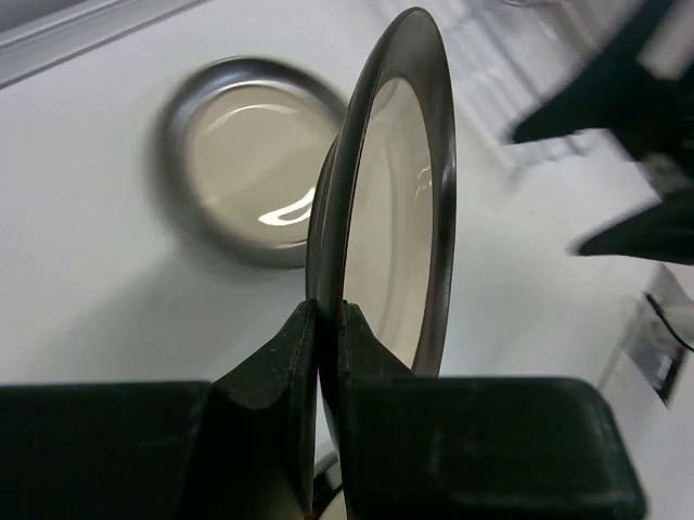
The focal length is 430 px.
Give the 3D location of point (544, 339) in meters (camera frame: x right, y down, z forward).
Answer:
(0.264, 0.108, 0.575)

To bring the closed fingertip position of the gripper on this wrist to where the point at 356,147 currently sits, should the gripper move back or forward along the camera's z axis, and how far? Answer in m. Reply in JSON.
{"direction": "back", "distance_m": 0.020}

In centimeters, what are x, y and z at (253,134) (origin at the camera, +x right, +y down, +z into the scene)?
(-10.1, -12.9, 43.6)

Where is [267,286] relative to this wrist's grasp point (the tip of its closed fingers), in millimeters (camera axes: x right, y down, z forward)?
(-76, 7, 272)

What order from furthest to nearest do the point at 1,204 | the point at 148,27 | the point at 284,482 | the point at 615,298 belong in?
1. the point at 615,298
2. the point at 148,27
3. the point at 1,204
4. the point at 284,482

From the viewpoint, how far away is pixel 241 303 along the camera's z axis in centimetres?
40.7

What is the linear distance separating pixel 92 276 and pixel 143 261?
0.041 metres

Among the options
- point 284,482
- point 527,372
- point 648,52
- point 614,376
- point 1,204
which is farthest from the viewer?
point 614,376

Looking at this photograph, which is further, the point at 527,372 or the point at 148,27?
the point at 527,372

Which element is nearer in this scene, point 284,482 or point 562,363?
point 284,482

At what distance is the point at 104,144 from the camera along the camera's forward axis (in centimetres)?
38.2

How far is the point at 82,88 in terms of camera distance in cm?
38.4

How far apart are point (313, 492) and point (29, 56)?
469 mm

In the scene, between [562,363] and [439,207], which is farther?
[562,363]

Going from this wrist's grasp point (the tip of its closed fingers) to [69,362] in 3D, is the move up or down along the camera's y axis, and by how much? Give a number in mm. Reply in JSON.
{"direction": "down", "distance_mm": 63}

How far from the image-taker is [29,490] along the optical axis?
0.096 ft

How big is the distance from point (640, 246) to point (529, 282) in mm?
358

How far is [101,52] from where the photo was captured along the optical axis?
39.8 cm

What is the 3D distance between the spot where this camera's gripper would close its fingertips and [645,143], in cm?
25.2

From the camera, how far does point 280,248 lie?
1.370 feet

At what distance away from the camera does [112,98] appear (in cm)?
39.3

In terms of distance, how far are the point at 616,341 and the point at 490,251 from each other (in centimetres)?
26.8

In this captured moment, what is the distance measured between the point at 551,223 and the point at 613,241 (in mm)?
426

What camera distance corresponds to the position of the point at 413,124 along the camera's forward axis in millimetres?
239

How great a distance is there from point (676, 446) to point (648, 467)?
79mm

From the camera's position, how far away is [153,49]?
42.1 centimetres

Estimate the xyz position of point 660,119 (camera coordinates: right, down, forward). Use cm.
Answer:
(19.3, -8.8, 26.3)
